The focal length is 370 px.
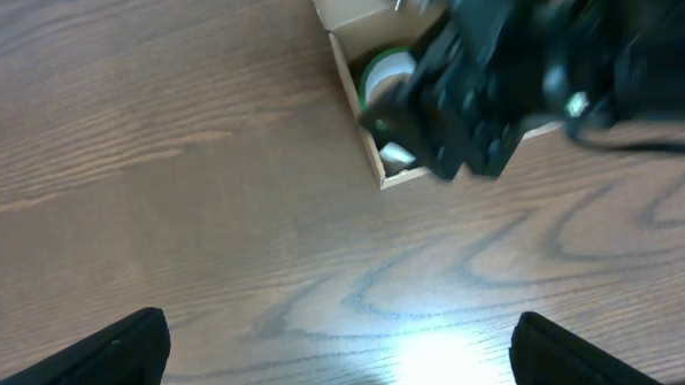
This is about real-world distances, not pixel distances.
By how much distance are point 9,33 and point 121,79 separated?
6.55 inches

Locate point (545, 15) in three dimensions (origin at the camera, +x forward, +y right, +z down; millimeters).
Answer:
(170, 92, -80)

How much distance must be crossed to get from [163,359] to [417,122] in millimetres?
161

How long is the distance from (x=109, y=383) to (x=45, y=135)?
496mm

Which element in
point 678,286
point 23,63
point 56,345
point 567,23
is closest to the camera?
point 567,23

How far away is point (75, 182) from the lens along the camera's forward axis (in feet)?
1.421

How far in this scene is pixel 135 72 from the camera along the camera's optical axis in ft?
1.442

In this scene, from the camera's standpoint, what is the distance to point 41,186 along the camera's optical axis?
436mm

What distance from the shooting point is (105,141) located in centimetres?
43.4

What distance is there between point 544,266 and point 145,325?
0.389 m

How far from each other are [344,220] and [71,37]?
404mm

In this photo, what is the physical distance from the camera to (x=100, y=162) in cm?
43.3

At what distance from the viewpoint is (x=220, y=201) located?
0.415m

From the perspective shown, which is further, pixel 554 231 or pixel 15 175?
pixel 15 175

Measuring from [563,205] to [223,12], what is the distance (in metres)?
0.433

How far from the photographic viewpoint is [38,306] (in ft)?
1.386

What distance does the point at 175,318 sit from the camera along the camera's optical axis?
40.7cm

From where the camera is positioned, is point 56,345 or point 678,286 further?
point 56,345

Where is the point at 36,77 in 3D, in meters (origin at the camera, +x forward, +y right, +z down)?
(0.451, -0.377, -0.141)

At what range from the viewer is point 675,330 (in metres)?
0.363

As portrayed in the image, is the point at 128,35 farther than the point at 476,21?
Yes

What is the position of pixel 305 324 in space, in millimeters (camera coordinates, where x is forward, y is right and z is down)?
(394, -40, 141)

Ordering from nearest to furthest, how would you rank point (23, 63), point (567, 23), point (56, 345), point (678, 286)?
point (567, 23) → point (678, 286) → point (56, 345) → point (23, 63)
